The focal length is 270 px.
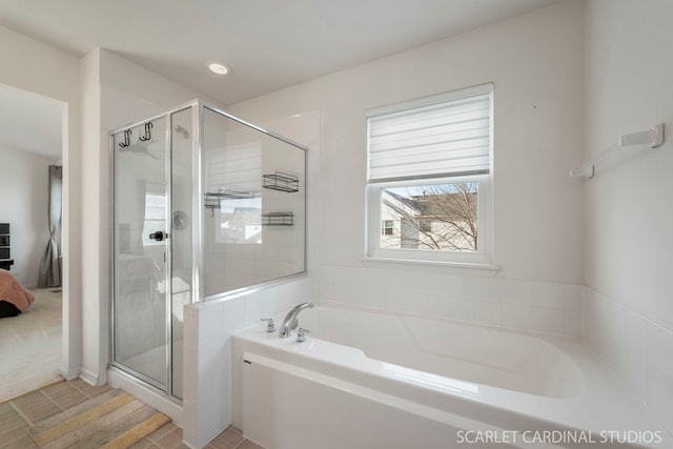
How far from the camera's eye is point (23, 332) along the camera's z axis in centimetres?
289

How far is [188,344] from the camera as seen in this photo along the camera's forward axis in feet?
4.87

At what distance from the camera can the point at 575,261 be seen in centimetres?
160

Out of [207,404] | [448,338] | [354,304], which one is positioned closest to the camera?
[207,404]

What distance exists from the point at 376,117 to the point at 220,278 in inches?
66.1

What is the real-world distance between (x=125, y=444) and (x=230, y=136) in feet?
6.38

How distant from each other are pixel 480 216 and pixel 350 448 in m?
1.56

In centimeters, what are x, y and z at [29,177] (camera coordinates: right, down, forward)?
(-562, -87, 501)

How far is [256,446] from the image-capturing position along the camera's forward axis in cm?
148

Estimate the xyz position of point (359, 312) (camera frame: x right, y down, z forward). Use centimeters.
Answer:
(18, 68, 212)

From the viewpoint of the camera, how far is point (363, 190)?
223 cm

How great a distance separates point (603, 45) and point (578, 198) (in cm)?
77

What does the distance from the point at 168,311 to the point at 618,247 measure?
2503mm

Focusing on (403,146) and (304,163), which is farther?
(304,163)

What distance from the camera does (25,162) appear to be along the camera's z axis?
4965 mm

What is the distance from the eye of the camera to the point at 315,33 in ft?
6.20

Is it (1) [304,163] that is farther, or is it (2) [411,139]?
(1) [304,163]

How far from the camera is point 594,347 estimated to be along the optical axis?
1443 mm

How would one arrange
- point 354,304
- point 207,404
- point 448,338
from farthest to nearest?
point 354,304
point 448,338
point 207,404

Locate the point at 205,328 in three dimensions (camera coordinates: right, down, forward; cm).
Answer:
(-71, 57, 148)

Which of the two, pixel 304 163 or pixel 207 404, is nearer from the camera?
pixel 207 404

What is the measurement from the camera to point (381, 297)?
215cm

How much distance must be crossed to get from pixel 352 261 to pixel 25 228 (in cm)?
636
